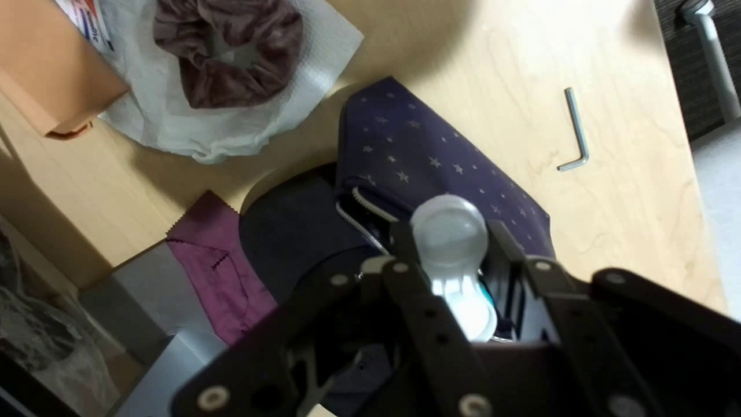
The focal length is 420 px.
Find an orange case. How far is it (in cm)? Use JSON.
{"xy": [52, 70], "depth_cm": 28.3}
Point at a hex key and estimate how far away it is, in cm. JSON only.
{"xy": [578, 130], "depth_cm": 30.3}
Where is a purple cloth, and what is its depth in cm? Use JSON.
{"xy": [223, 260], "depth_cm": 38.7}
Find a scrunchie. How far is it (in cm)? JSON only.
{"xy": [231, 52], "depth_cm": 28.9}
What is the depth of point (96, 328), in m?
0.457
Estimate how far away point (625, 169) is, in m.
0.315
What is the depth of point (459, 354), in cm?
8.5
